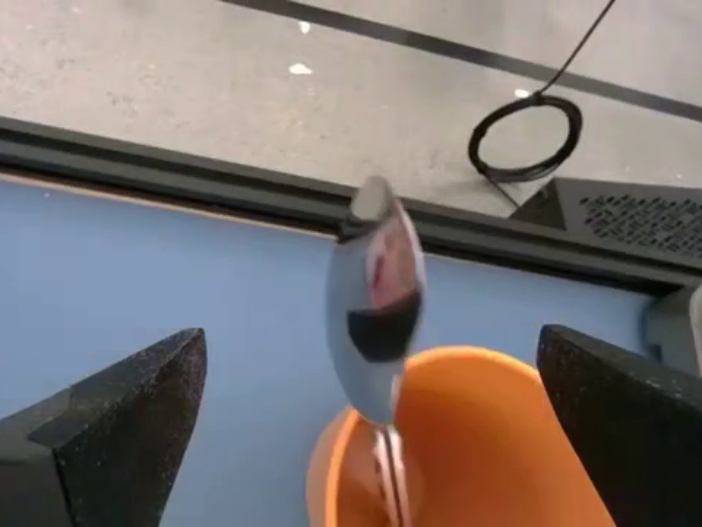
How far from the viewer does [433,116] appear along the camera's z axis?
1151 mm

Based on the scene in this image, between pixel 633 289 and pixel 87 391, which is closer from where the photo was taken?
pixel 87 391

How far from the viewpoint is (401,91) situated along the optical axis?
114.8cm

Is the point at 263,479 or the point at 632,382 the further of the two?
the point at 263,479

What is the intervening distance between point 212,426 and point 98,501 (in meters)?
0.137

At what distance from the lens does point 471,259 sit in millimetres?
248

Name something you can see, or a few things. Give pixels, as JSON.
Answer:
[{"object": "orange cup", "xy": [468, 438]}, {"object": "blue-handled spoon", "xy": [375, 311]}]

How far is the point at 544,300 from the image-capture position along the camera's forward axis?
0.252 m

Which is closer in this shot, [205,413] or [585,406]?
[585,406]

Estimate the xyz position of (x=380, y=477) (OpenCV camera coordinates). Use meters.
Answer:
(0.007, 0.052, 0.114)

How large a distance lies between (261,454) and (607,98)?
1476 mm

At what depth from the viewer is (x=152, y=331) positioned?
0.201 m

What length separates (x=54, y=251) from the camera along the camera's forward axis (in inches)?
7.96

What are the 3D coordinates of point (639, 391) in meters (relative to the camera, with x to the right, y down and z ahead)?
(0.046, 0.021, 0.078)

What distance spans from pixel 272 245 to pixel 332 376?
6.8cm

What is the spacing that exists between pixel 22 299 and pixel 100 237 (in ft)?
0.133

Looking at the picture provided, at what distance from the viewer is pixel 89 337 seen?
19.5cm

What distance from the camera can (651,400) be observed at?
0.249ft
